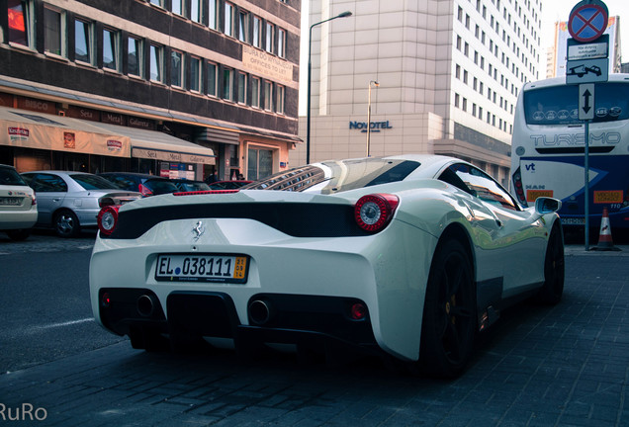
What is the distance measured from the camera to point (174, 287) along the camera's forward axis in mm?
3398

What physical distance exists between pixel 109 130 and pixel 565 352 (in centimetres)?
2187

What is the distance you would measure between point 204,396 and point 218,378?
0.36 m

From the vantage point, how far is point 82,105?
24.2 metres

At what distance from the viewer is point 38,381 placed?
12.2 feet

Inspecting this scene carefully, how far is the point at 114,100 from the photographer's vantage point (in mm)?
25938

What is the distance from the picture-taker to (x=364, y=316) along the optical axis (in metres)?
3.10

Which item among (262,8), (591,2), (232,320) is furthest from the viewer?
(262,8)

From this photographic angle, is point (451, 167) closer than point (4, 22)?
Yes

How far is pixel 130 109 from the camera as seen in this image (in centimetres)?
2638

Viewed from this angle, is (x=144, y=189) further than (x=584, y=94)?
Yes

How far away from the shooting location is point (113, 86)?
25969 mm

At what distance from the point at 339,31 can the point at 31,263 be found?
177 feet

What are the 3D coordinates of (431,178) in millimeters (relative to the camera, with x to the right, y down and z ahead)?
(714, -214, 4066)

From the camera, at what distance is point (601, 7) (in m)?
10.8

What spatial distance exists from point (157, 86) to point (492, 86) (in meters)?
49.4

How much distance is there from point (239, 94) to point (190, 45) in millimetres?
4716

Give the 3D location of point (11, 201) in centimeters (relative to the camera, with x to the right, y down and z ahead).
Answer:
(-578, -24, 1273)

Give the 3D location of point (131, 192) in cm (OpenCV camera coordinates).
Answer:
(-387, -45, 1409)

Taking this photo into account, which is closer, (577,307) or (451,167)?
(451,167)

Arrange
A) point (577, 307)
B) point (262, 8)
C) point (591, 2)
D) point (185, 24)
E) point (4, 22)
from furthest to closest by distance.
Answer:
point (262, 8), point (185, 24), point (4, 22), point (591, 2), point (577, 307)

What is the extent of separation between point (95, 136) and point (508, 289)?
20.2m

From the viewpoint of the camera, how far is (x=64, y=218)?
48.4 ft
